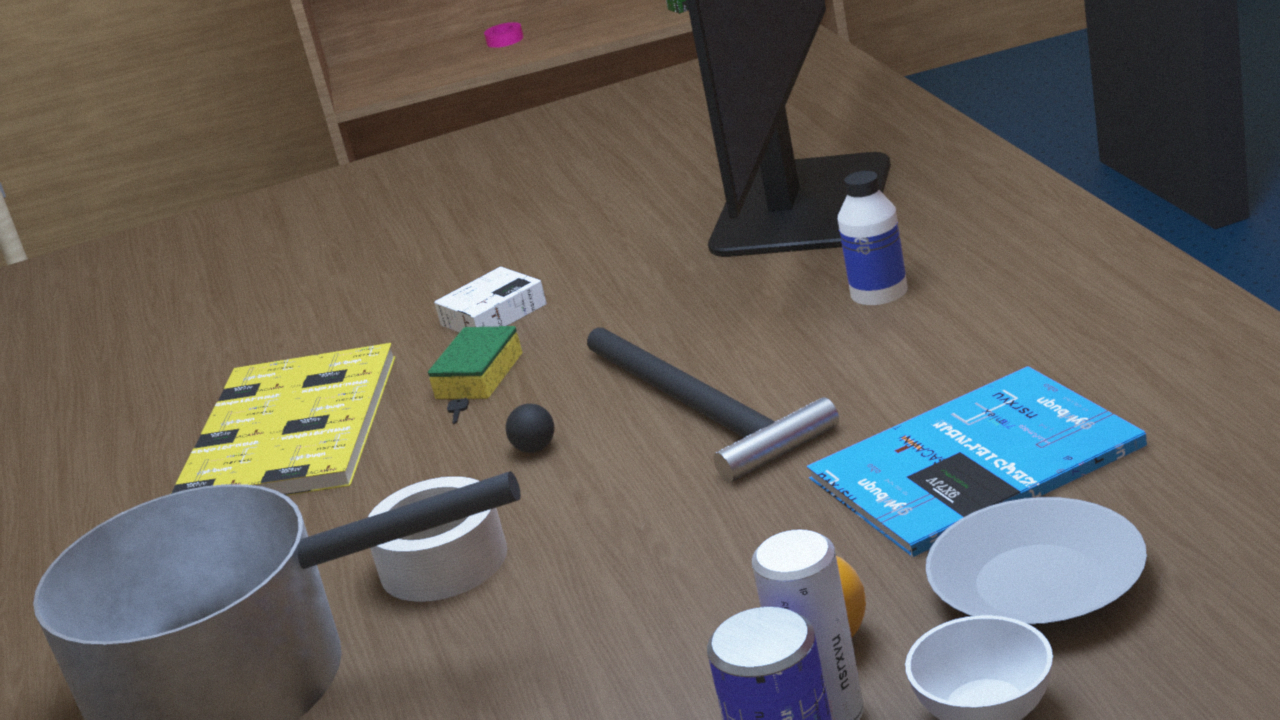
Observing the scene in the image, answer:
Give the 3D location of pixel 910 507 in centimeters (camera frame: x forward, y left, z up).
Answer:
(141.4, -20.5, -11.2)

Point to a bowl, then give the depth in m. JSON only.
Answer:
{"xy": [980, 669], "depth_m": 1.235}

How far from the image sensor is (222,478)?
1.670 meters

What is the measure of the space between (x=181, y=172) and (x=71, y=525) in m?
2.223

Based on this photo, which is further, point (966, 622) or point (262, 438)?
point (262, 438)

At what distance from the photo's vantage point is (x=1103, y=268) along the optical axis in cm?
171.7

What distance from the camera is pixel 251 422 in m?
1.756

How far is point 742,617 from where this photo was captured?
1146 mm

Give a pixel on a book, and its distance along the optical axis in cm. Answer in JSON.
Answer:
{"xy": [974, 457], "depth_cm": 145.8}

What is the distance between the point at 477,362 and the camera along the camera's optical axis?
173.8cm

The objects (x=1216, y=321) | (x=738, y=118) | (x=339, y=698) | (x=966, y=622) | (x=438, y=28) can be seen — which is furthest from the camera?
(x=438, y=28)

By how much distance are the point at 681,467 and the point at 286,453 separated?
0.377 m

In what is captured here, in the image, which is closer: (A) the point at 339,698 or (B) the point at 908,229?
(A) the point at 339,698

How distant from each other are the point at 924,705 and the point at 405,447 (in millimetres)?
650

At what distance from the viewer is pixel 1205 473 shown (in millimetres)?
1396

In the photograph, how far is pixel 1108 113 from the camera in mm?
3320

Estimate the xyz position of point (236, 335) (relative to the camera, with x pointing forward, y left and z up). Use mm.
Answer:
(1982, 428, 26)

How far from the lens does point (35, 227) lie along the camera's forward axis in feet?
12.446

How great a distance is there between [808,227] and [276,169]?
215.6 centimetres
